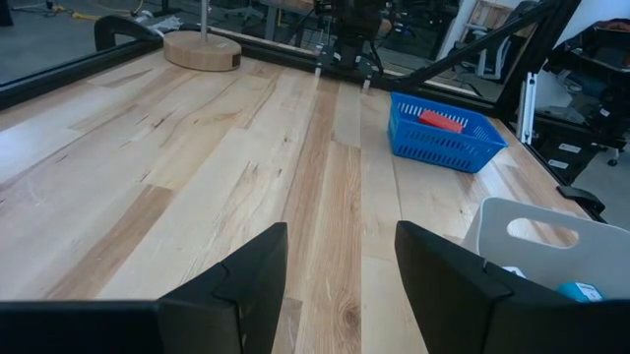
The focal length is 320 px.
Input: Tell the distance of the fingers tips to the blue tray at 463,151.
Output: 389 mm
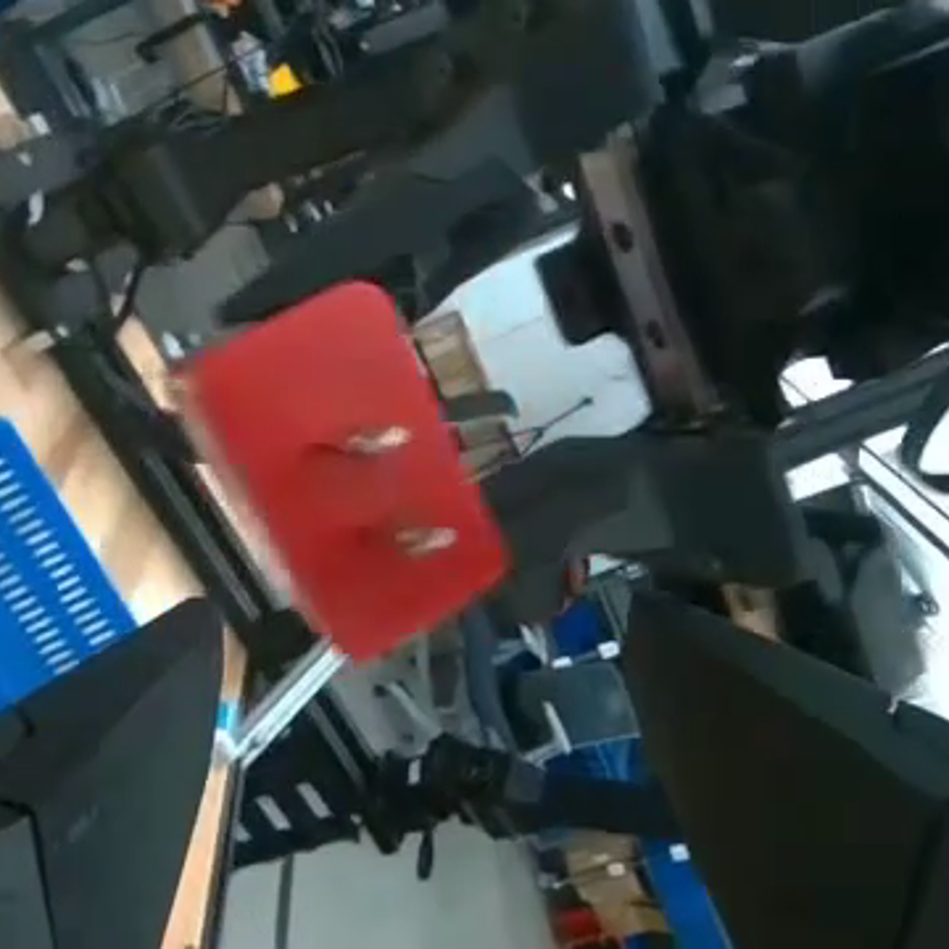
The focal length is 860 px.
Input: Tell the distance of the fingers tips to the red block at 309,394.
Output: 35 mm
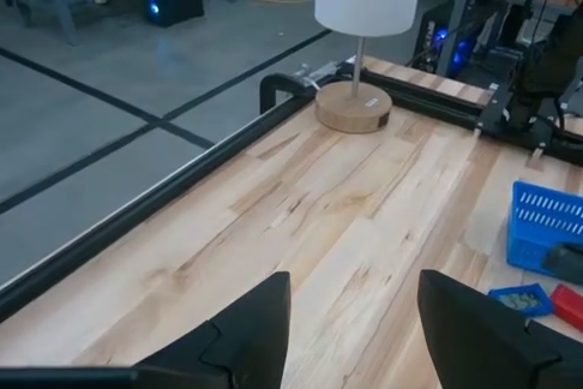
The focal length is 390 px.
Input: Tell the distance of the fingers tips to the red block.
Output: 427 mm
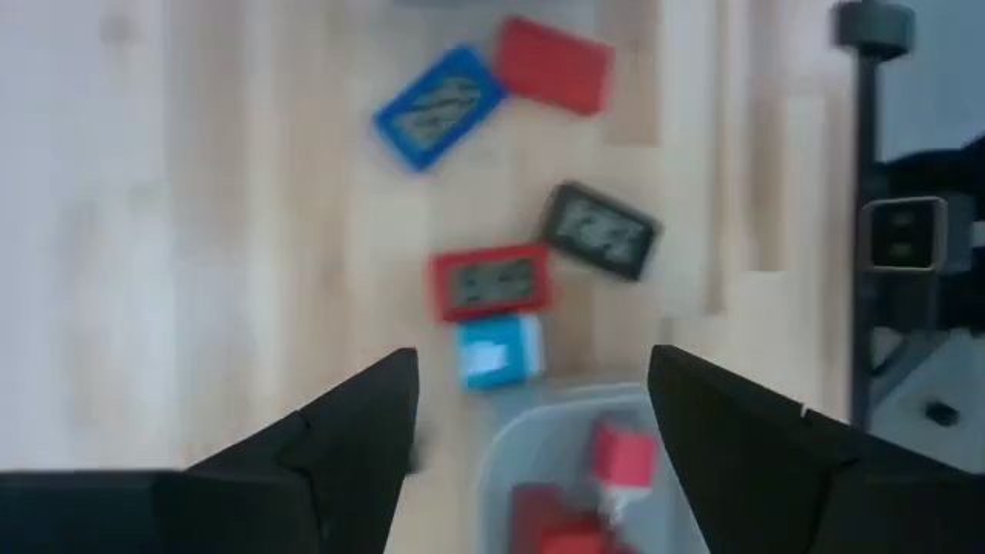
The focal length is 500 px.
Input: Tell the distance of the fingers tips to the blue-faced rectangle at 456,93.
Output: 188 mm
